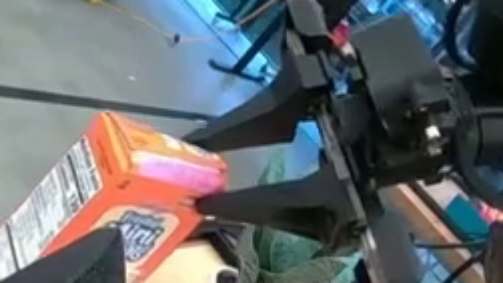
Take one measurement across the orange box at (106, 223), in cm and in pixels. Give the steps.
Actual span ~ 8.0 cm
Opposite edges: (49, 173), (156, 266)
Apparent span = sqrt((156 - 49)**2 + (266 - 173)**2) = 142 px
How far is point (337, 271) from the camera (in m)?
0.611
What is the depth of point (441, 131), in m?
0.318
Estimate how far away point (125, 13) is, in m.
4.216
